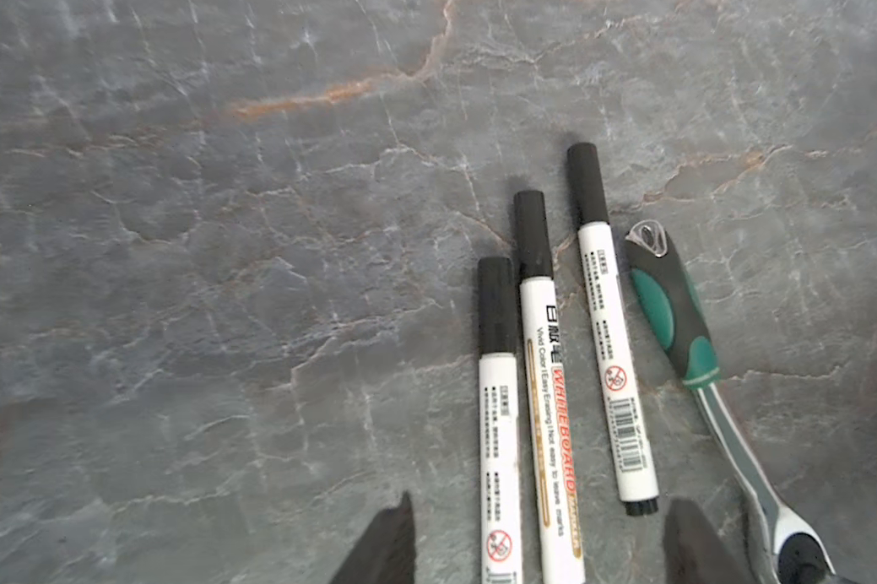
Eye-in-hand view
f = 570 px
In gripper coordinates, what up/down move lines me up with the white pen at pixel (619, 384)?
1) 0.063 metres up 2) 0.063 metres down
2
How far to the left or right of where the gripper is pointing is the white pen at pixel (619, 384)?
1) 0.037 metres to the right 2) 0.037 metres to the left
1
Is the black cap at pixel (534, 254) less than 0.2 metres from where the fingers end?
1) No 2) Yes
2
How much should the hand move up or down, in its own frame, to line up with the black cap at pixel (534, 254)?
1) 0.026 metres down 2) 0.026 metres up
1
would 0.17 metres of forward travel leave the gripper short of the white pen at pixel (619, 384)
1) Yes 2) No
2
